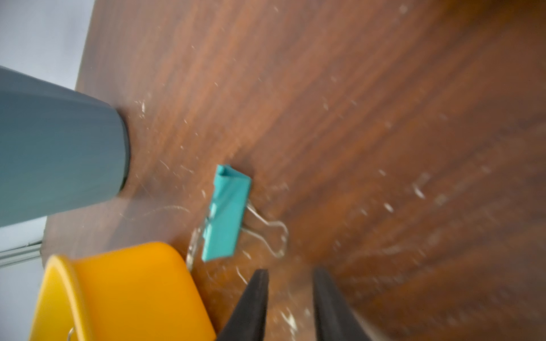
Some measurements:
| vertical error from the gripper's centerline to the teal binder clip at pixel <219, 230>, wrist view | 0.5 cm up |
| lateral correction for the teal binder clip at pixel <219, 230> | left |
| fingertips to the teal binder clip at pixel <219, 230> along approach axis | 2.8 cm |
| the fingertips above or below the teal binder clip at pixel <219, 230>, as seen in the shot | below |
